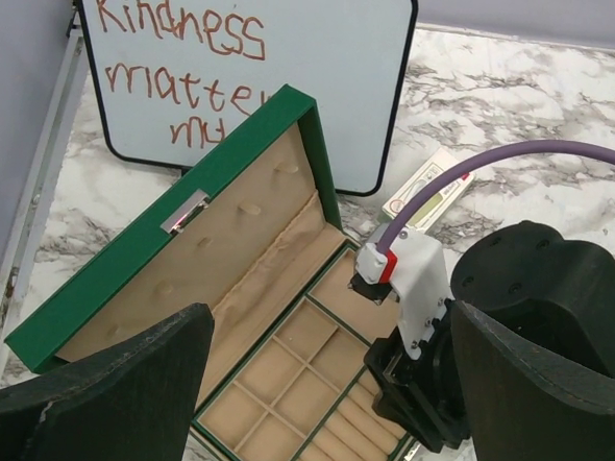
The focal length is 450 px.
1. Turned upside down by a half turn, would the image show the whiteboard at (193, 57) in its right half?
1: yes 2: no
1
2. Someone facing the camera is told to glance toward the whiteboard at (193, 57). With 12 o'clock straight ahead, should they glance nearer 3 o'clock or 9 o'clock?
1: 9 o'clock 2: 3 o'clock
2
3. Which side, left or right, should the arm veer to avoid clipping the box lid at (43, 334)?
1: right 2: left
1
